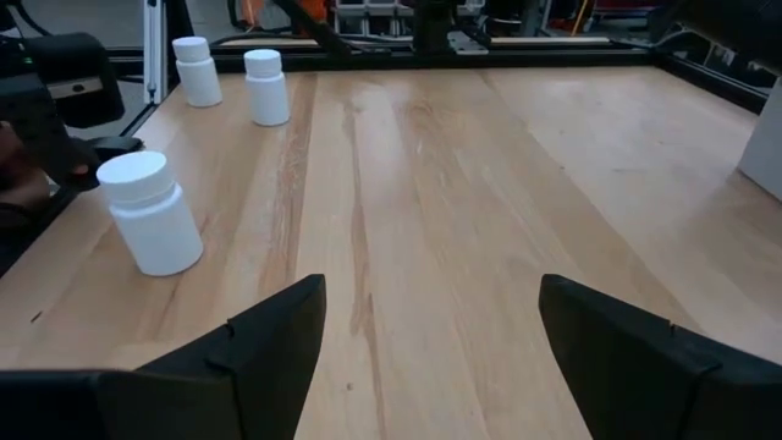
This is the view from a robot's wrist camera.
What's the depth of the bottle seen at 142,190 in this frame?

218 millimeters

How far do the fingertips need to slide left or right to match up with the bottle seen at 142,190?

left by 150 millimeters

